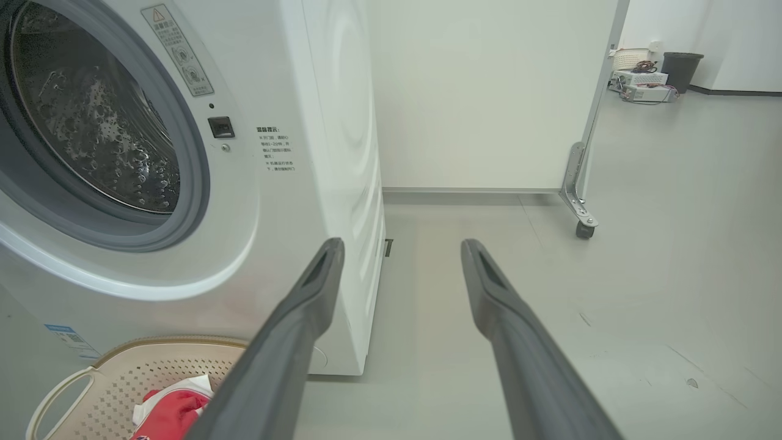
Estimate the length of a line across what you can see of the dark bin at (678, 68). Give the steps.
Actual span ≈ 23.6 cm
Endpoints: (663, 60), (692, 75)
Span in the image = √((692 − 663)² + (75 − 60)²) = 33 px
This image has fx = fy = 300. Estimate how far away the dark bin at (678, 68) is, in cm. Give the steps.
Depth = focal length × actual span / span in the image = 300 × 23.6 / 33 = 214.5 cm
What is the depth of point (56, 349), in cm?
60.4
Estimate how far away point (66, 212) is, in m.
0.38
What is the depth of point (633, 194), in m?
1.00
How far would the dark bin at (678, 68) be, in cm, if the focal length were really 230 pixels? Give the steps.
Depth = focal length × actual span / span in the image = 230 × 23.6 / 33 = 164.5 cm
